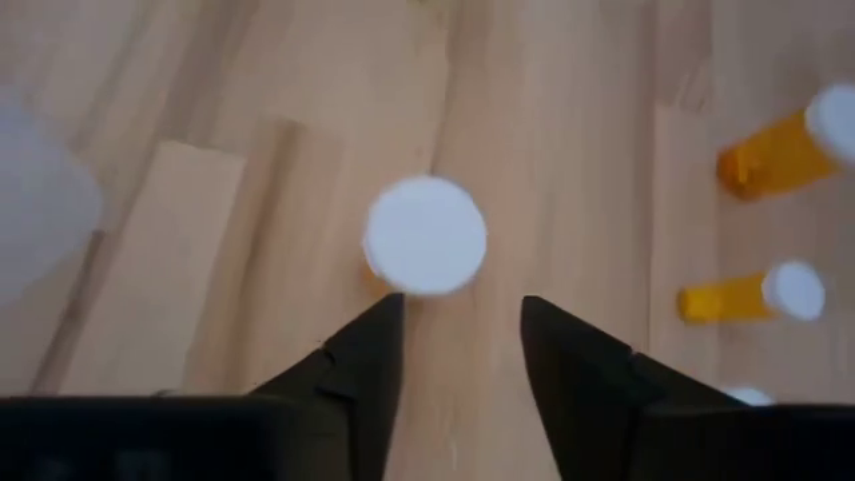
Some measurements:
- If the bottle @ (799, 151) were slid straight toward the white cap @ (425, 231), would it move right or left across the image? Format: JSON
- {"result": "left"}
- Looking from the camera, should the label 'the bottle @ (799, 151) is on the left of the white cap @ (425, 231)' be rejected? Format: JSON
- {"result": "yes"}
